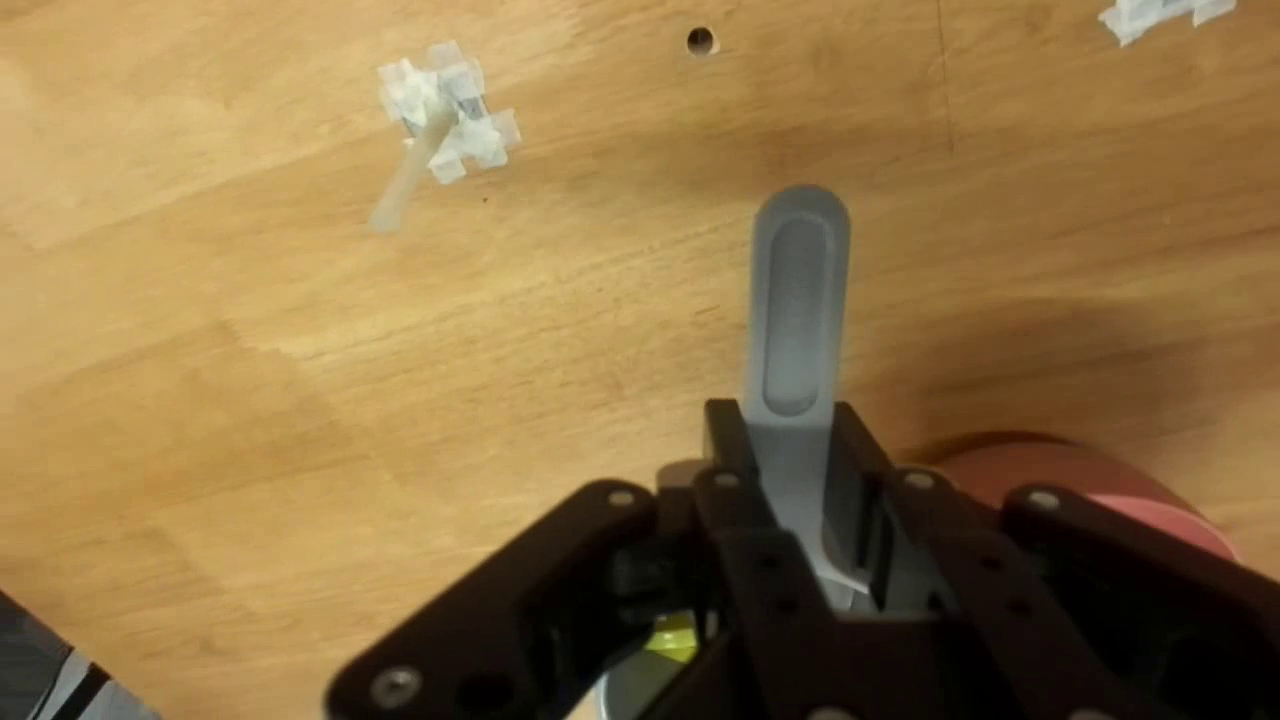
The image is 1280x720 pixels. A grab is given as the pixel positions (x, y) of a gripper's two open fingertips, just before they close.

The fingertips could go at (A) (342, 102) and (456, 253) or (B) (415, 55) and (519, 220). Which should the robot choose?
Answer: A

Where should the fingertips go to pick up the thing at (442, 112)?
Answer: [[366, 120], [441, 233]]

